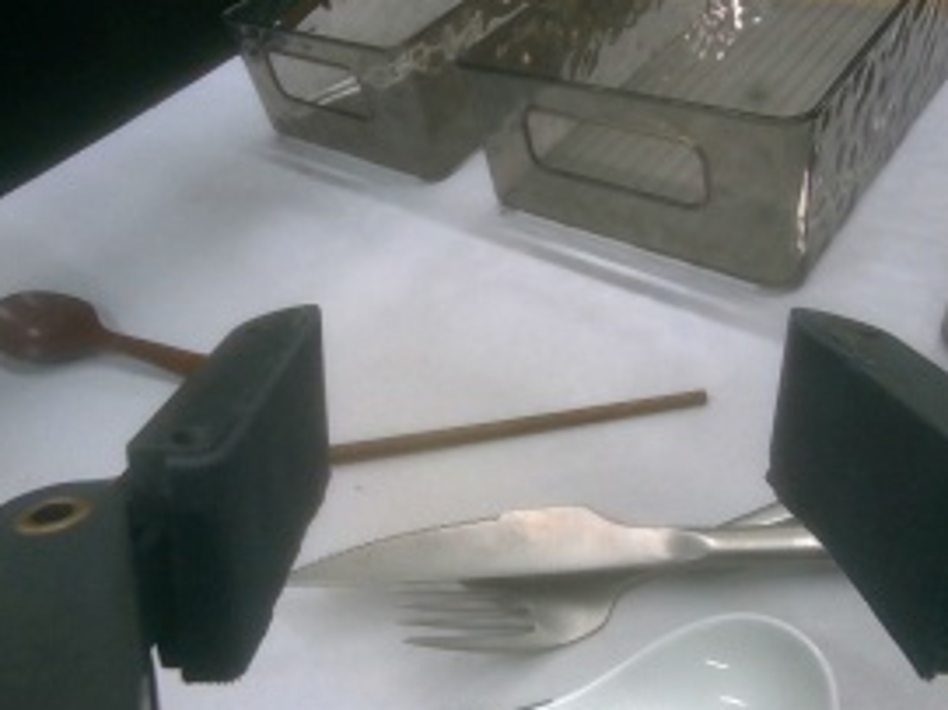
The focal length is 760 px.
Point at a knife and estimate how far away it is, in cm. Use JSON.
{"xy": [536, 540], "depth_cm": 22.1}
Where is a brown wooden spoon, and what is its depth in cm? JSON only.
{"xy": [43, 327], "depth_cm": 35.1}
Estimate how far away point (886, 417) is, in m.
0.077
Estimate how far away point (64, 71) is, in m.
1.062
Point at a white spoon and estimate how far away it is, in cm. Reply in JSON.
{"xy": [732, 669], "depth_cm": 18.6}
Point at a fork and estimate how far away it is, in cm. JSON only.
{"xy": [512, 613], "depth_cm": 21.9}
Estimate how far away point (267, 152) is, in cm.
46.9
